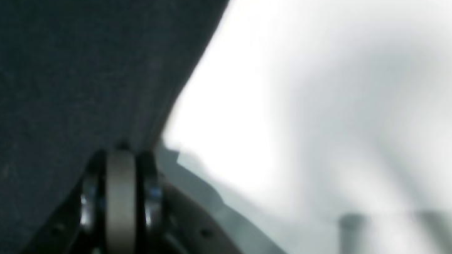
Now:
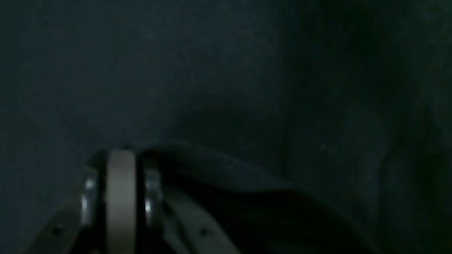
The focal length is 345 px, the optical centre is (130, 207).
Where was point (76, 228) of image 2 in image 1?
on the gripper
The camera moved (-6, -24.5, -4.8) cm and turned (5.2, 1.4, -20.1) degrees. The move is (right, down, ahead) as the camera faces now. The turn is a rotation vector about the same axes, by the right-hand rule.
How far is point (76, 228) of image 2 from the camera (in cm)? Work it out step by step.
In image 1: it moves with the camera, so can't triangulate
Depth ≈ 8.7 cm
